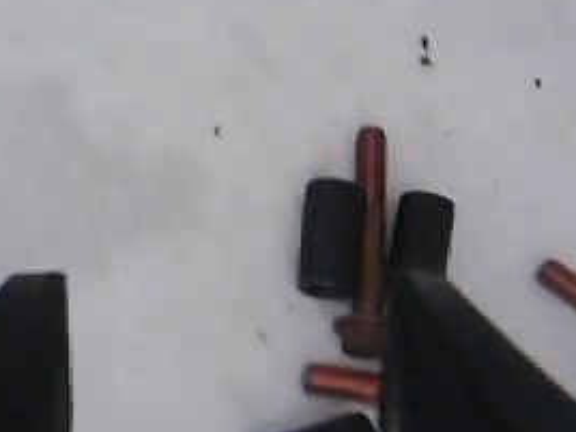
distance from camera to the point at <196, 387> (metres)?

0.308

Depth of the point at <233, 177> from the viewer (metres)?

0.329

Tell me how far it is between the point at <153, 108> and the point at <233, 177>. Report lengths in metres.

0.033

